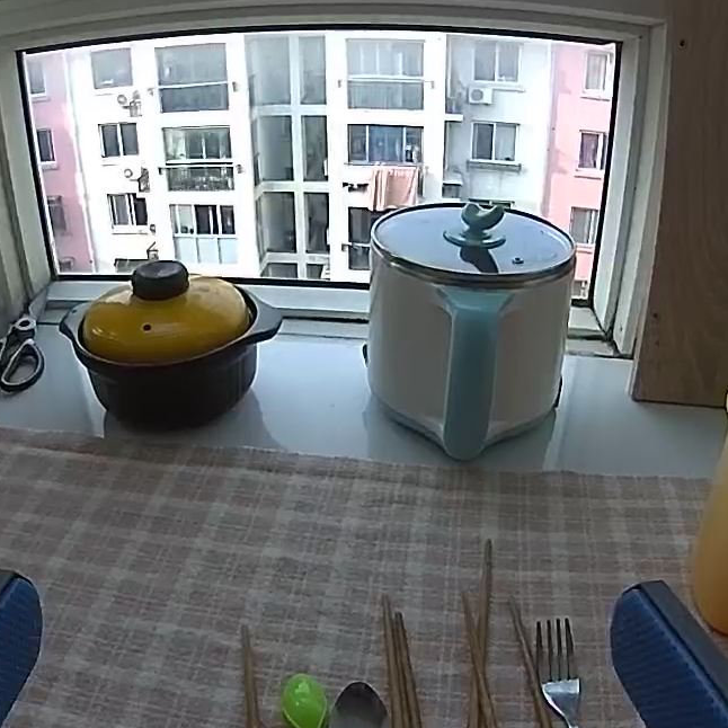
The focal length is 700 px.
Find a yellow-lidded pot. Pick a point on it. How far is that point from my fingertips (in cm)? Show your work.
Where the fingertips would meet: at (318, 566), depth ~ 13.1 cm
Yellow-lidded pot: at (162, 317), depth ~ 55.1 cm
Ahead = object depth - fingertip depth = 55.1 - 13.1 = 42.0 cm
Right of the fingertips ~ -12.6 cm
Down from the fingertips ~ -9.0 cm
Distance = sqrt(ahead**2 + right**2 + down**2) = sqrt(42.0**2 + (-12.6)**2 + (-9.0)**2) = 44.8 cm
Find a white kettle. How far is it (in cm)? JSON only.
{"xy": [470, 305], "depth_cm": 46.4}
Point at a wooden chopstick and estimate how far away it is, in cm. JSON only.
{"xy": [250, 718], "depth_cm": 34.9}
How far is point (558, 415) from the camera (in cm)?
58.8
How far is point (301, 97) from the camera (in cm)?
65.8
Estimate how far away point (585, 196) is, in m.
0.66
